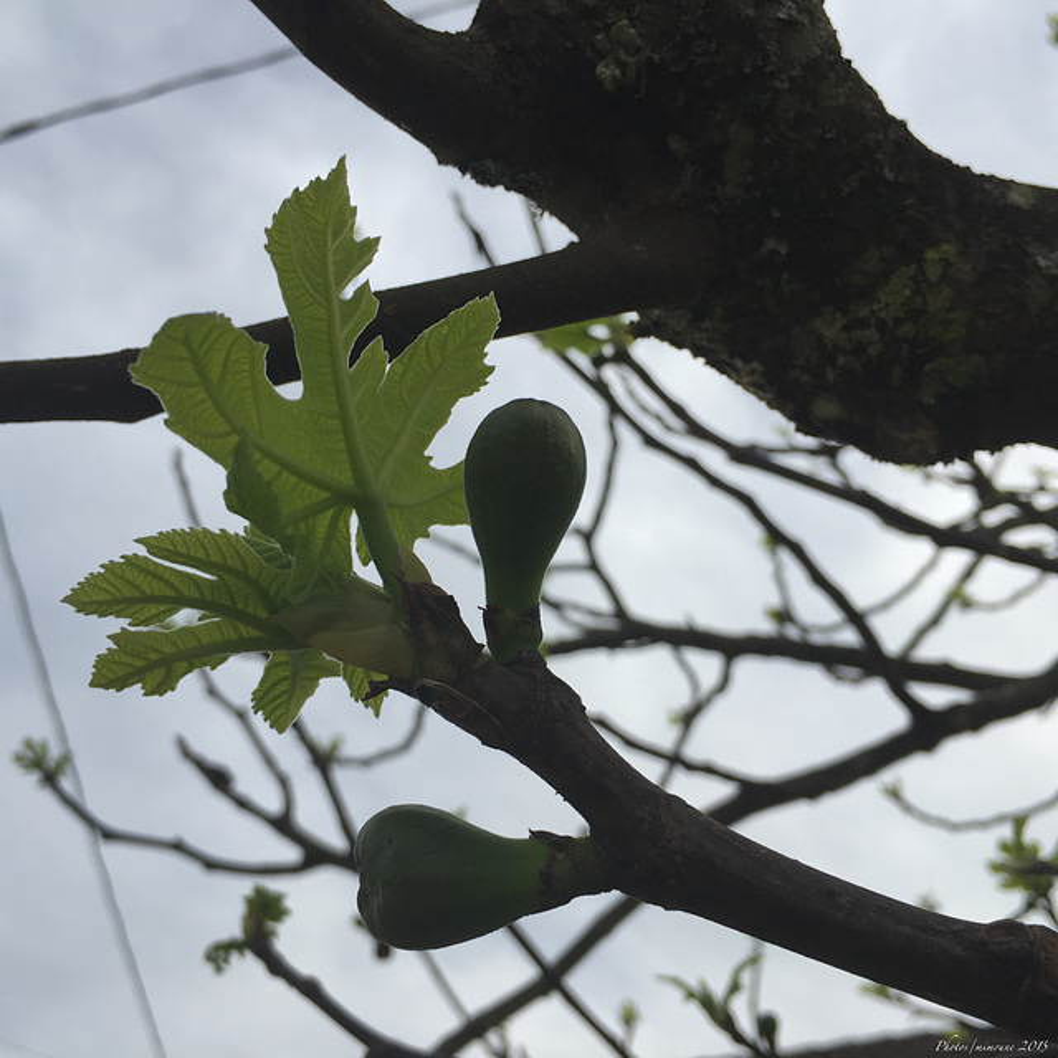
1. Depth reading at the small green fig at (519, 511)? Report lengths in centimetres.
27.1
2. In the actual world, the point at (754, 281) is how far from the small green fig at (519, 511)? Report lengths in centimetres.
9.0
3. Work out how far the point at (293, 452) is from the point at (298, 476). Report lengths in centimetres.
0.4
4. Please tell me the depth of the point at (754, 281) as seen from the camera. Report lengths in centimetres.
33.4
5. Say the depth of the point at (293, 452). Report lengths in centimetres.
28.4
6. Find the distance between the point at (298, 476) and the camera. Report lengths in centimetres.
28.4
